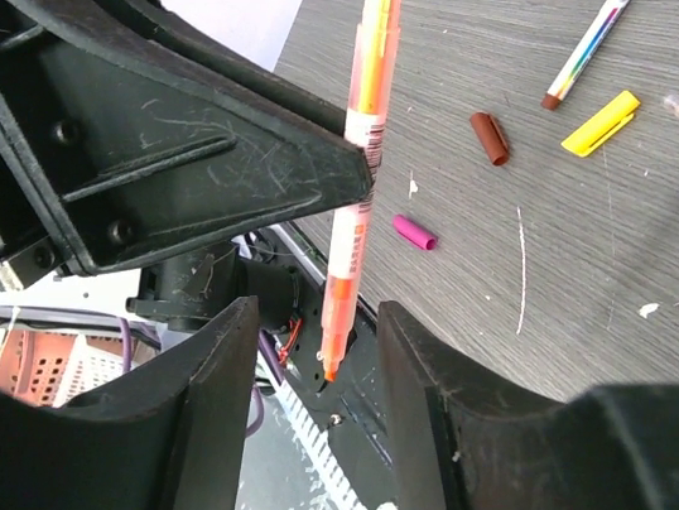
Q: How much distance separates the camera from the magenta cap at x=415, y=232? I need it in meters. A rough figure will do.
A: ~0.37 m.
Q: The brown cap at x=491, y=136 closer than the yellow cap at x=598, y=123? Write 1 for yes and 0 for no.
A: 0
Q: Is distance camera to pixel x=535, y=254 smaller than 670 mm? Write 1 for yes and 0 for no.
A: 1
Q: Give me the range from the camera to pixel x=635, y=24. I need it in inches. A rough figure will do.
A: ~11 in.
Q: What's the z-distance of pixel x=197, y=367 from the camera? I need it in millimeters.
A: ~90 mm.
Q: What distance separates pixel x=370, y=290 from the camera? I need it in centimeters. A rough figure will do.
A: ~41 cm.
